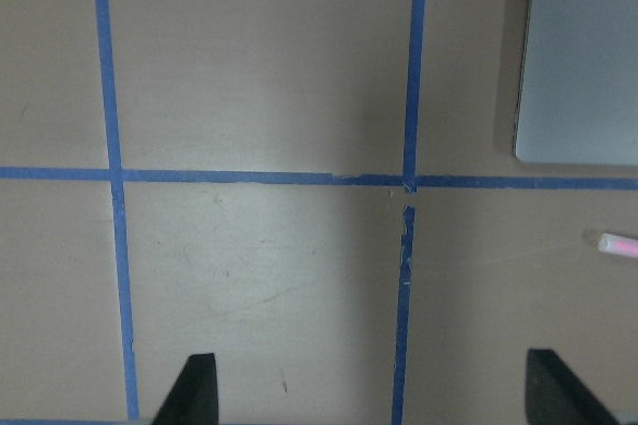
how much left or right till im lined up with the pen
Report lengths in inches. -> 8.9 inches right or so.
4 inches forward along the gripper axis — would that still leave it short of the pen? -> yep
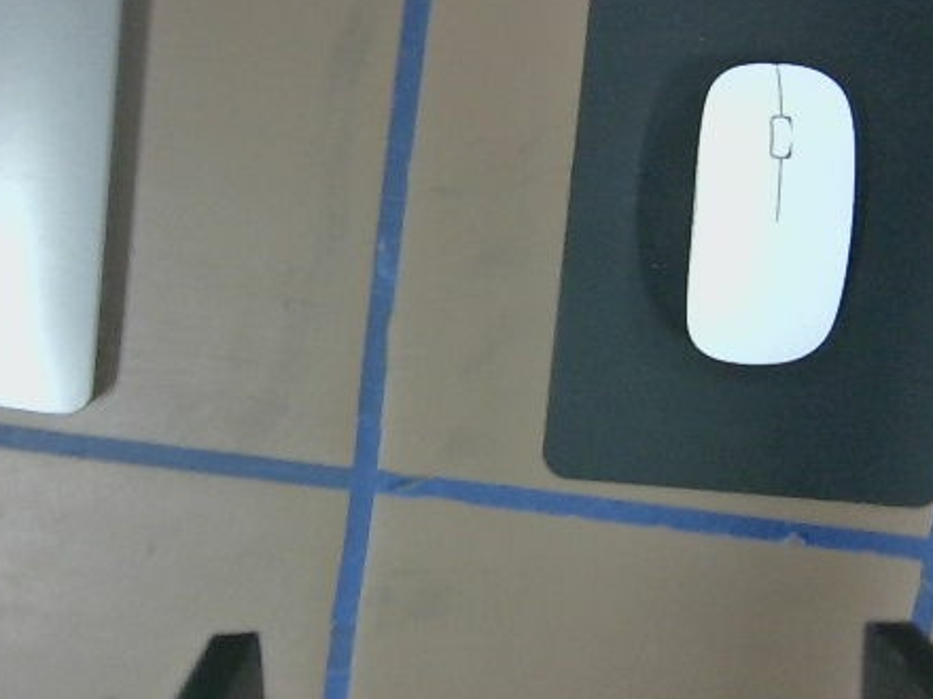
how much left or right till im lined up with the mouse
Report lengths in inches. -> 3.6 inches right or so.
12 inches forward along the gripper axis — would that still leave it short of the mouse? -> nope
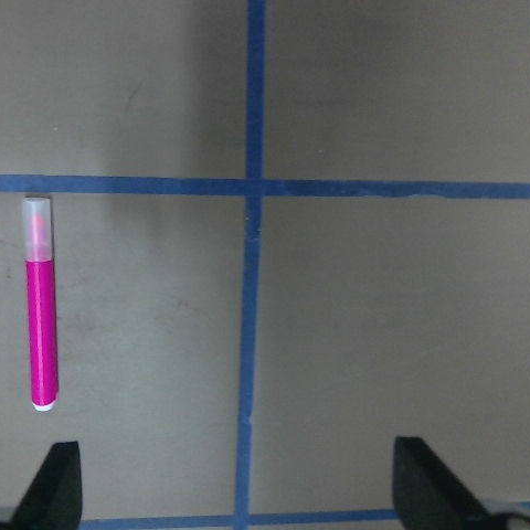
how much left or right till im lined up with the pen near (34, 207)
Report lengths in inches. -> 4.1 inches left or so.
3.9 inches forward along the gripper axis — would that still leave it short of the pen? -> yep
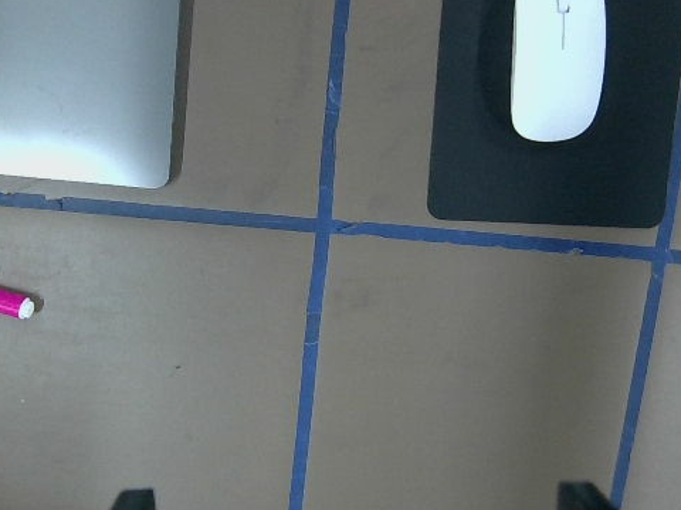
how much left or right till im lined up with the mouse
Report lengths in inches. -> 5.9 inches right or so.
20 inches forward along the gripper axis — would that still leave it short of the mouse? -> nope
